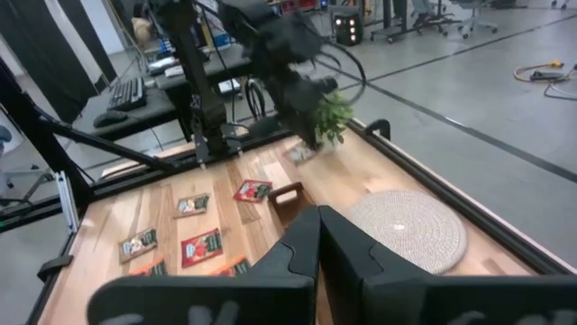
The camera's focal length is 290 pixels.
How far does the camera sit from the spot at (x=403, y=84), in m? Format: JSON
=> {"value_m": 3.20}
What's the z-distance of the spot at (x=165, y=120) from the camera, in m? Format: JSON
=> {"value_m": 1.11}
Roughly how much farther back than the spot at (x=533, y=138) is the spot at (x=396, y=115), in m? Format: JSON
=> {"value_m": 0.67}
Camera distance of the spot at (x=142, y=159), in m? Format: JSON
=> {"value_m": 0.75}
